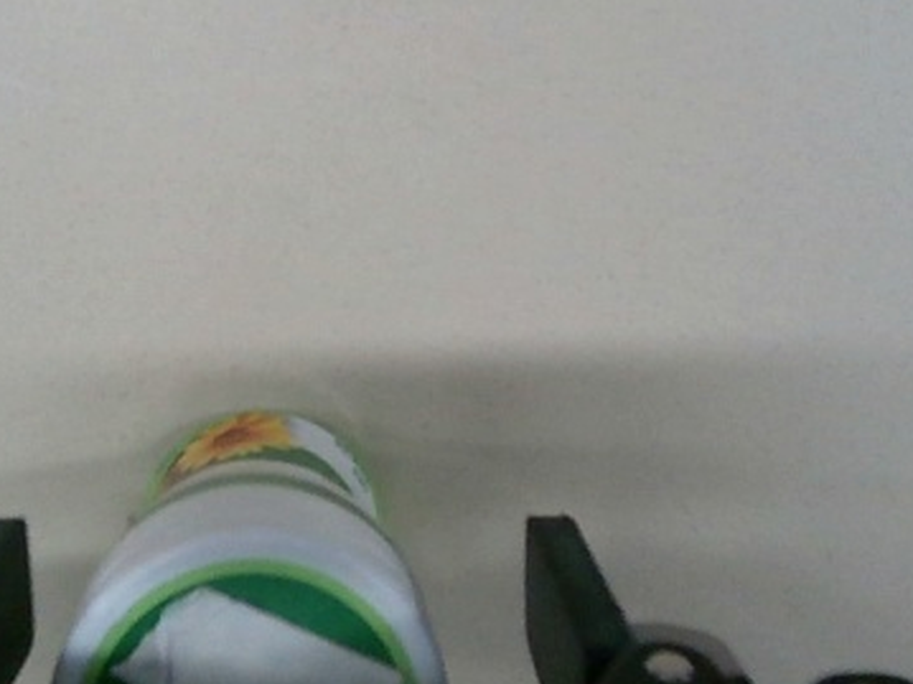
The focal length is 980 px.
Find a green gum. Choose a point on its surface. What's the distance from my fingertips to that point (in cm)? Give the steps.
Where the fingertips would meet: at (280, 536), depth ≈ 15.5 cm
Green gum: at (250, 631), depth ≈ 13.2 cm
Forward = object depth - fingertip depth = 13.2 - 15.5 = -2.3 cm
Right of the fingertips ≈ -0.3 cm
Down from the fingertips ≈ 0.5 cm
Total distance = sqrt(forward^2 + right^2 + down^2) = sqrt((-2.3)^2 + (-0.3)^2 + 0.5^2) = 2.4 cm
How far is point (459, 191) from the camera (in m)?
0.220
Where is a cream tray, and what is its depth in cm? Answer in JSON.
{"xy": [281, 97], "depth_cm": 21.8}
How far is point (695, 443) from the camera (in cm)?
22.2
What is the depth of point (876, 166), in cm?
22.6
